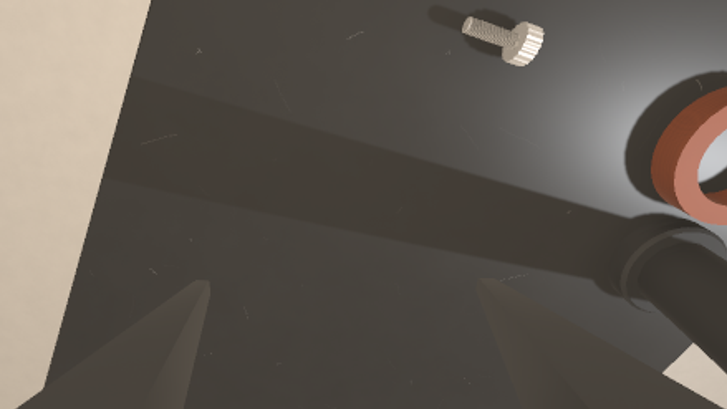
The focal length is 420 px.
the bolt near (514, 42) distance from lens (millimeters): 302
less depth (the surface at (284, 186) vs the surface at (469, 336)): surface at (284, 186)
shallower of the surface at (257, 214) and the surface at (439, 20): surface at (439, 20)
